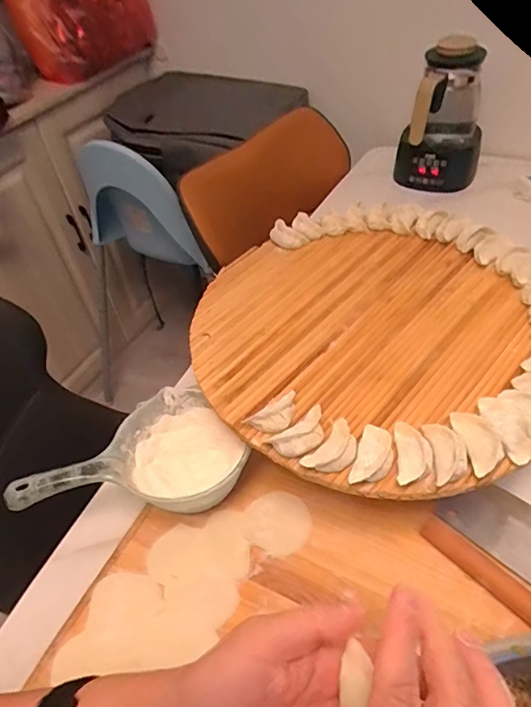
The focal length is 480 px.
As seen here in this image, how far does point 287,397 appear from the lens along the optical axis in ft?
1.651

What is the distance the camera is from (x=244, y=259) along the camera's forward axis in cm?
71.7

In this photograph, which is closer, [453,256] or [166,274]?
[453,256]

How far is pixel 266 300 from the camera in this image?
646mm

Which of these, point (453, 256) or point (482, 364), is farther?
point (453, 256)

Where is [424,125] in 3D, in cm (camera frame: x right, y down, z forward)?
(30.4, -43.1, 95.9)

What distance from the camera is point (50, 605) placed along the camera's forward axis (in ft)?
1.760

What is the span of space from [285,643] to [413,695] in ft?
0.195

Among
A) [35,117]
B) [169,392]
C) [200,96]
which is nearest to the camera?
[169,392]

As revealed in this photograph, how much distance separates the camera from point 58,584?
1.797 ft

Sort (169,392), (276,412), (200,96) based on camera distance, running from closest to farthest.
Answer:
1. (276,412)
2. (169,392)
3. (200,96)

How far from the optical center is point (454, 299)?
616 mm

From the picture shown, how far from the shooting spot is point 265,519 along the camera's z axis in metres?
0.554

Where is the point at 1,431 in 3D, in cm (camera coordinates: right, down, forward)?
(-42.4, 12.7, 76.1)

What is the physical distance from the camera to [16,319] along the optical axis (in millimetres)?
810

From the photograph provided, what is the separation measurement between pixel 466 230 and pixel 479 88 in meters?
0.465

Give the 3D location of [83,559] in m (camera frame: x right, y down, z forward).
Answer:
(-0.224, 0.254, 0.570)

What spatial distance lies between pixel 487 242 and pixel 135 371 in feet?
4.641

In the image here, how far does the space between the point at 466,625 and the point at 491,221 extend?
0.879 metres

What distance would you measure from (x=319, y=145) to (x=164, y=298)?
2.522 feet

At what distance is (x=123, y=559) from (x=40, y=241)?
0.922 meters

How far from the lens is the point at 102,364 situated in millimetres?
1610

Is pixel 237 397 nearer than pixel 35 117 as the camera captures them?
Yes
